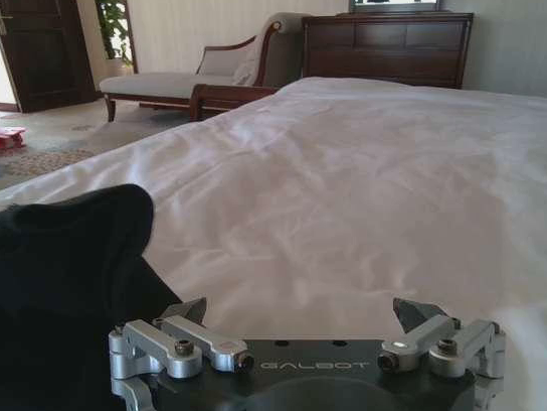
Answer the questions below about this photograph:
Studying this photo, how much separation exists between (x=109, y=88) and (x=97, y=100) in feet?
4.635

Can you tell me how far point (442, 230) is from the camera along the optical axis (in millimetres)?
436

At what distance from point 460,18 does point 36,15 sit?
411.8 cm

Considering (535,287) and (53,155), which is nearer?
(535,287)

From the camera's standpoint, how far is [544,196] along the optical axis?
0.495 m

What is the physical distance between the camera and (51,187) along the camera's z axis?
57.5 centimetres

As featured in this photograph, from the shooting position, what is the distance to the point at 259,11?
354.1 cm

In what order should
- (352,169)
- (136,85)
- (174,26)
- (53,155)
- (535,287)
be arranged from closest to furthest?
(535,287), (352,169), (53,155), (136,85), (174,26)

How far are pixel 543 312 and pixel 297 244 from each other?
8.94 inches

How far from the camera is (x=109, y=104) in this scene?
380.8 centimetres

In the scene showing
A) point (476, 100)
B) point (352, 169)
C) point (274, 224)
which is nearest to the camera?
point (274, 224)

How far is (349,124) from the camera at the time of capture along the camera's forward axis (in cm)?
85.1

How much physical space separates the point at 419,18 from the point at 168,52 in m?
2.577

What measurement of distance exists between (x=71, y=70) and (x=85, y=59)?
0.227 metres

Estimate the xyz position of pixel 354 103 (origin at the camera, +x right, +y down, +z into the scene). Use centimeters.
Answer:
(21.3, -26.8, 103.9)

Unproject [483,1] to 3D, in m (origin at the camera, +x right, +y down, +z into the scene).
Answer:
(1.506, -1.463, 2.806)

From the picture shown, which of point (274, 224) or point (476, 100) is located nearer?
point (274, 224)

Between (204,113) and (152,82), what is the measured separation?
1.966 metres

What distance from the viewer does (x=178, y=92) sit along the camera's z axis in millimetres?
3380

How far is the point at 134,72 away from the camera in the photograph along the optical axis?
14.473ft

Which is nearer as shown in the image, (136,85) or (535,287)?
(535,287)

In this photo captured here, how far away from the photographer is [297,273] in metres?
0.371

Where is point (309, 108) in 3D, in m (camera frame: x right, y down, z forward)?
(0.091, -0.245, 1.001)
